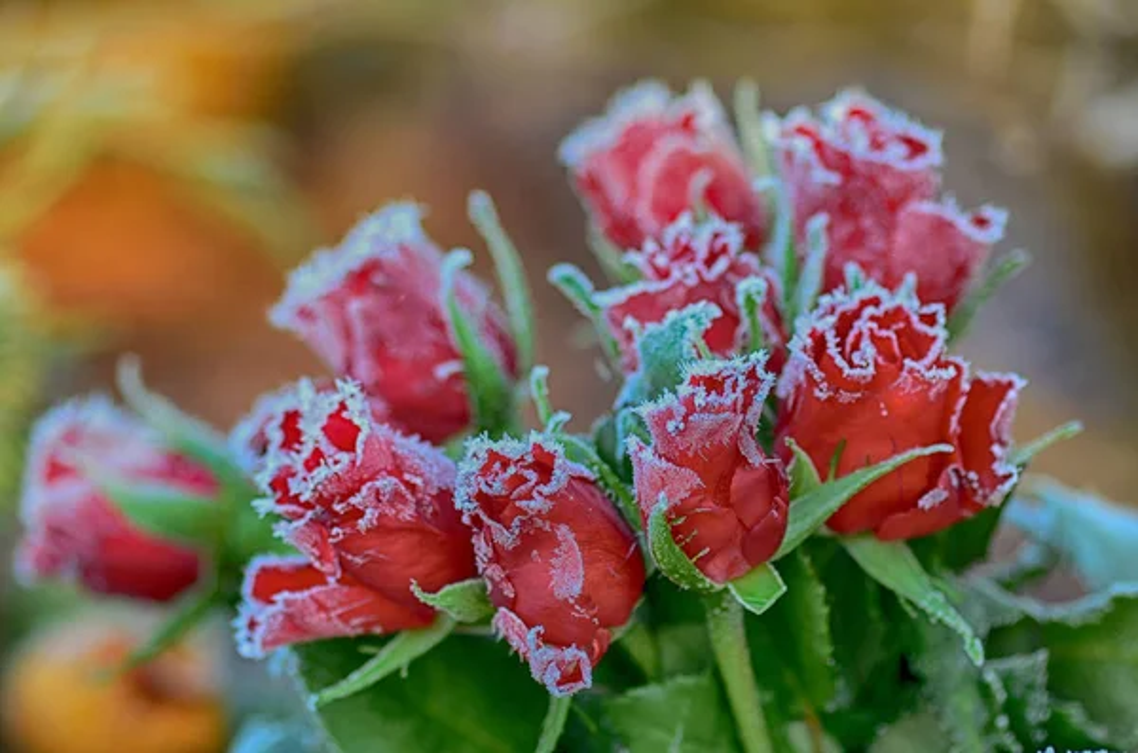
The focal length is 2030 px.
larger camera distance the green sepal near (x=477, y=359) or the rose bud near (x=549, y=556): the green sepal
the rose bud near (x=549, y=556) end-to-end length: 33 millimetres
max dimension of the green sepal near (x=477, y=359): 28 millimetres
